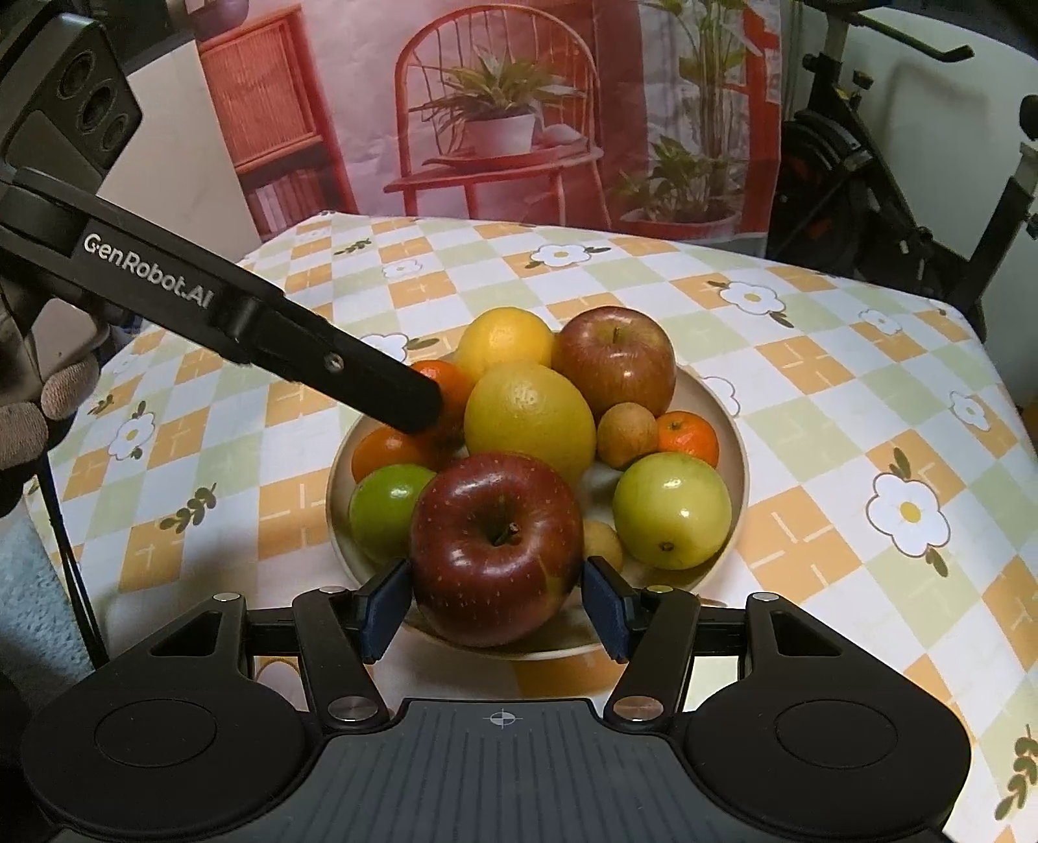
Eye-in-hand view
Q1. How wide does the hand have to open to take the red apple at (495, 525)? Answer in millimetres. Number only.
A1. 47

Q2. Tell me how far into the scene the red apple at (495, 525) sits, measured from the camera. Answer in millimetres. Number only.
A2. 132

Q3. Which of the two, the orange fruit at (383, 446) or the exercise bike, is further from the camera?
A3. exercise bike

